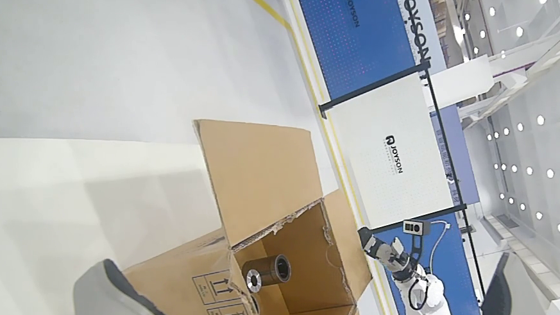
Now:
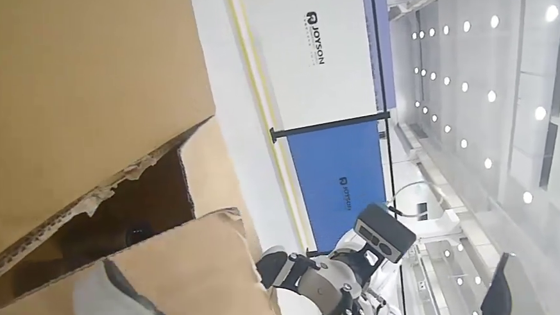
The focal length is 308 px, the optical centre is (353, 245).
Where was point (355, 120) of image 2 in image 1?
[434, 214]
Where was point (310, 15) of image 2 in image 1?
[388, 138]
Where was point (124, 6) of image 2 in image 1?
[287, 148]
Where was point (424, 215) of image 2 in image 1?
hidden
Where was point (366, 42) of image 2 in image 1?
[441, 149]
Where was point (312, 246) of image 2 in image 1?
out of view
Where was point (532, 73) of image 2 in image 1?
out of view
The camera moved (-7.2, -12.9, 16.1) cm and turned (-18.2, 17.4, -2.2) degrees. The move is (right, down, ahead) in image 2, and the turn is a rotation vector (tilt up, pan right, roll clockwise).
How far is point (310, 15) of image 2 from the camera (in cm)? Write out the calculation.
In image 1: (388, 138)
Lens distortion: too large to triangulate
Depth by eye ~ 245.6 cm
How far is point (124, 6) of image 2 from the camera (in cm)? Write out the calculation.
In image 1: (287, 148)
Lens distortion: too large to triangulate
Depth by eye ~ 16.4 cm
